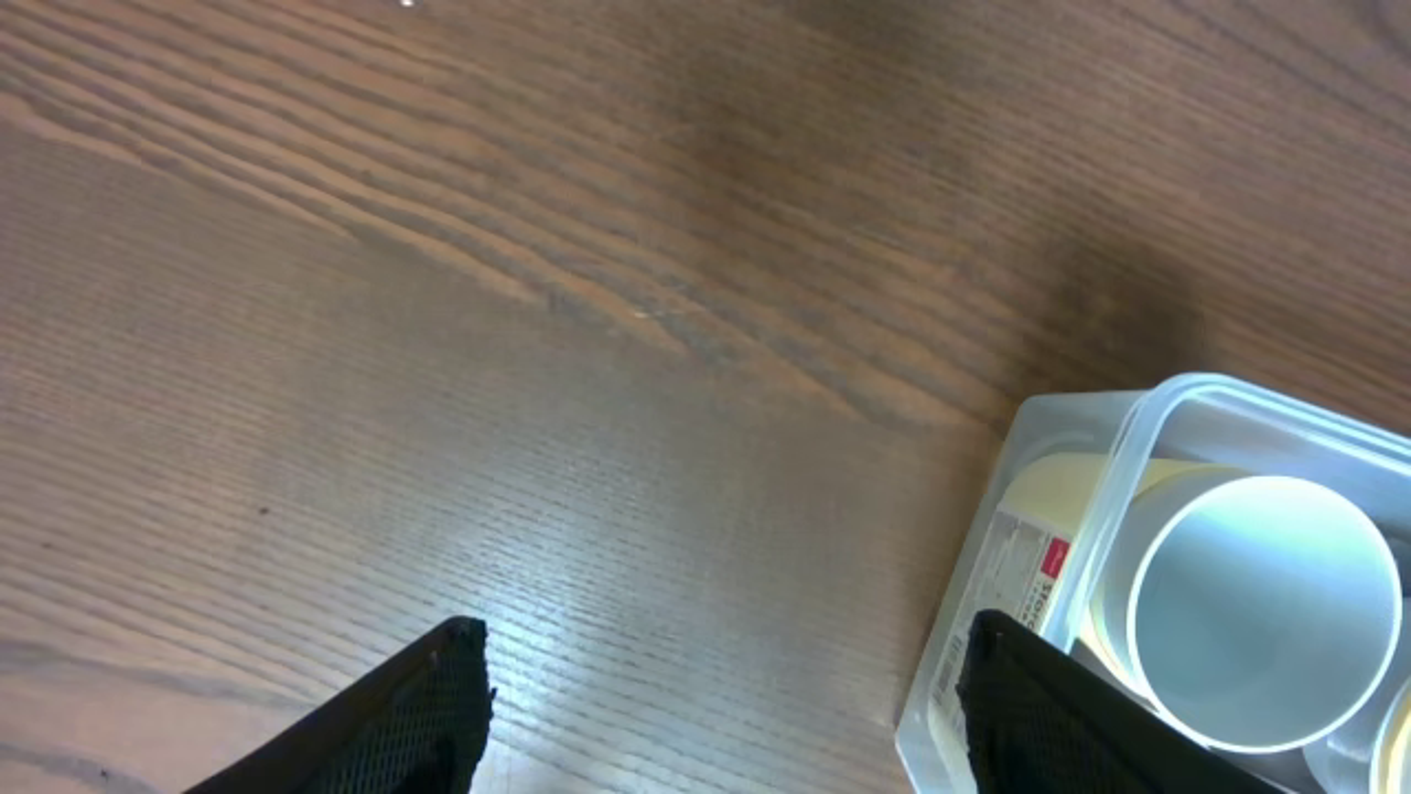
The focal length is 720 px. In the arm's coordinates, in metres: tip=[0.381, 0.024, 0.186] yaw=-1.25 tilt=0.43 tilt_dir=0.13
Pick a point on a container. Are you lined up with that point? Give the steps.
Container: at (1207, 420)
Where the gripper would land: (665, 467)
Offset right in the image ≈ 0.160 m
Offset up in the image ≈ 0.025 m
Image right, in the arm's axes = (cos(yaw), sin(yaw)) = (cos(-1.25), sin(-1.25)) = (0.315, -0.949)
Image up, in the arm's axes = (-sin(yaw), cos(yaw)) = (0.949, 0.315)
Move = offset right × image right + offset up × image up = 0.160 × (0.315, -0.949) + 0.025 × (0.949, 0.315) = (0.074, -0.144) m
Goal = tip + move = (0.381, 0.024) + (0.074, -0.144) = (0.455, -0.120) m
Distance to move = √(0.074² + (-0.144)²) = 0.162 m
Lined up (within 0.02 m)? 0.162 ≥ 0.02, so no
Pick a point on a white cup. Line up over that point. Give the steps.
White cup: at (1246, 598)
Where the gripper would land: (665, 467)
Offset right in the image ≈ 0.187 m
Offset up in the image ≈ -0.034 m
Image right, in the arm's axes = (cos(yaw), sin(yaw)) = (cos(-1.25), sin(-1.25)) = (0.315, -0.949)
Image up, in the arm's axes = (-sin(yaw), cos(yaw)) = (0.949, 0.315)
Move = offset right × image right + offset up × image up = 0.187 × (0.315, -0.949) + (-0.034) × (0.949, 0.315) = (0.027, -0.188) m
Goal = tip + move = (0.381, 0.024) + (0.027, -0.188) = (0.408, -0.164) m
Distance to move = √(0.027² + (-0.188)²) = 0.190 m
Lined up before the move (within 0.02 m)? 0.190 ≥ 0.02, so no
